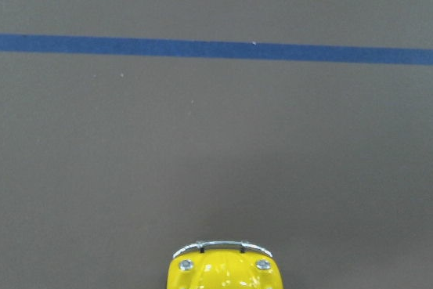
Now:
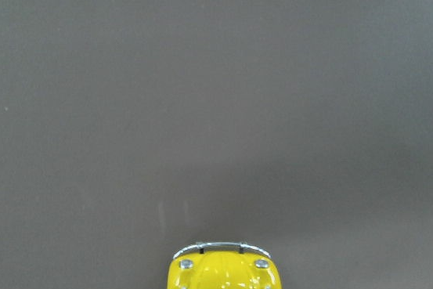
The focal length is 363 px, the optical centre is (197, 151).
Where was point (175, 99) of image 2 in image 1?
[148, 250]
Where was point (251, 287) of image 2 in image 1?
moved
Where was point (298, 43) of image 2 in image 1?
[280, 186]
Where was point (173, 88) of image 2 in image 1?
[147, 238]
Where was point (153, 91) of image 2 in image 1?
[125, 241]
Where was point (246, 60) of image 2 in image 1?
[224, 205]
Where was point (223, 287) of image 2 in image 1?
moved
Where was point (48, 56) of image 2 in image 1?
[18, 202]
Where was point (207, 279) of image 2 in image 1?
moved
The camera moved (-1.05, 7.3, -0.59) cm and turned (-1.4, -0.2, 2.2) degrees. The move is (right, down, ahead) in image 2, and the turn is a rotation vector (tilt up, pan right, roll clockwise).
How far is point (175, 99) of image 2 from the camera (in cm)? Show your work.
Same point in image 1: (148, 250)
Lens distortion: small
Without the rotation = (148, 250) rotated by (1.4, 0.2, -2.2) degrees = (153, 242)
Disparity in y = 242 - 99 = 143 px
Pixels from centre = 242 - 151 = 91 px
Depth = (focal length * move down - pixels from centre * move ahead) / disparity = (363 * 7.3 - 91 * (-0.59)) / 143 = (2649.9 - (-53.69)) / 143 = 2703.59 / 143 = 18.9 cm
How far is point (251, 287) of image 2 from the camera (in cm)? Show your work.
Same point in image 1: it moved, so can't triangulate
Depth ~ 13.4 cm
